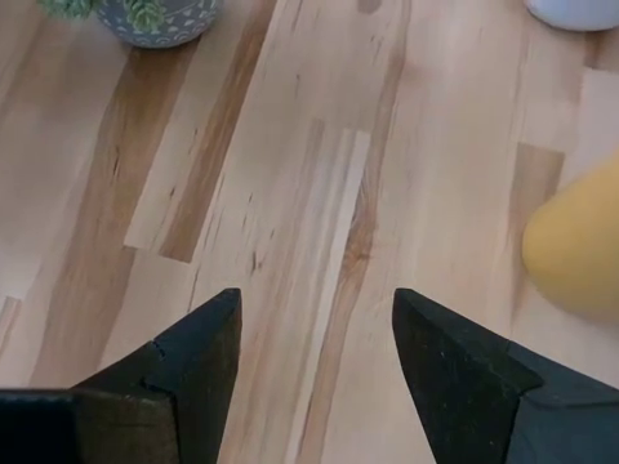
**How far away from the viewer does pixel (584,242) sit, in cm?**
20.4

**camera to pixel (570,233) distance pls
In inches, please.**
8.4

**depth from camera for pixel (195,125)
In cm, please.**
27.1

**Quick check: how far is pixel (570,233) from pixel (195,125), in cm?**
22.4

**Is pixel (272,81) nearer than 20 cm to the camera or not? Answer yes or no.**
no

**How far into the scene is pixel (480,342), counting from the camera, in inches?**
3.0

